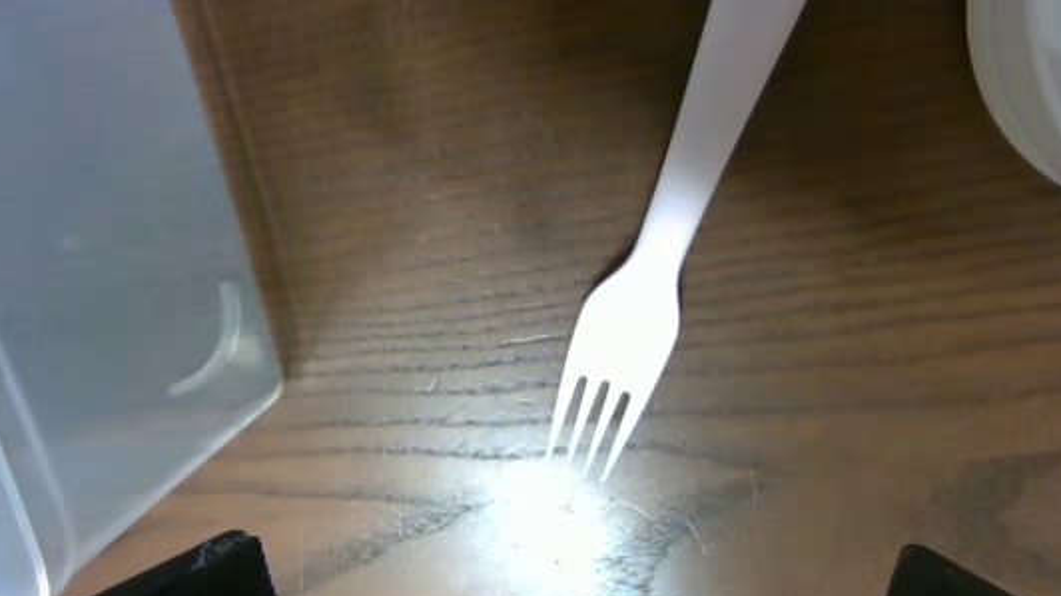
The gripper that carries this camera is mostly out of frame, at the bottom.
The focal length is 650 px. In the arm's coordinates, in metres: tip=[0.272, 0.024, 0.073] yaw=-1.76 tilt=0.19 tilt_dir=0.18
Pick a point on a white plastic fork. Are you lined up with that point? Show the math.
White plastic fork: pixel (629, 317)
Where the gripper would land: (592, 407)
Gap right in the picture: about 0.009 m
Gap up in the picture: about 0.026 m
Picture right, in the arm's axes = (cos(yaw), sin(yaw)) = (cos(-1.76), sin(-1.76)) = (-0.188, -0.982)
Picture up, in the arm's axes = (-sin(yaw), cos(yaw)) = (0.982, -0.188)
Move = gap right * picture right + gap up * picture up = 0.009 * (-0.188, -0.982) + 0.026 * (0.982, -0.188) = (0.024, -0.014) m
New position = tip + move = (0.272, 0.024) + (0.024, -0.014) = (0.296, 0.010) m
Distance to move = sqrt(0.024^2 + (-0.014)^2) = 0.028 m
Lined up (within 0.02 m)? 0.028 >= 0.02, so no
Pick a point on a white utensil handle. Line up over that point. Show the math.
White utensil handle: pixel (726, 86)
Where the gripper would land: (592, 407)
Gap right in the picture: about 0.030 m
Gap up in the picture: about 0.081 m
Picture right, in the arm's axes = (cos(yaw), sin(yaw)) = (cos(-1.76), sin(-1.76)) = (-0.188, -0.982)
Picture up, in the arm's axes = (-sin(yaw), cos(yaw)) = (0.982, -0.188)
Move = gap right * picture right + gap up * picture up = 0.030 * (-0.188, -0.982) + 0.081 * (0.982, -0.188) = (0.074, -0.045) m
New position = tip + move = (0.272, 0.024) + (0.074, -0.045) = (0.346, -0.021) m
Distance to move = sqrt(0.074^2 + (-0.045)^2) = 0.087 m
Lined up before moving (within 0.02 m)? 0.087 >= 0.02, so no
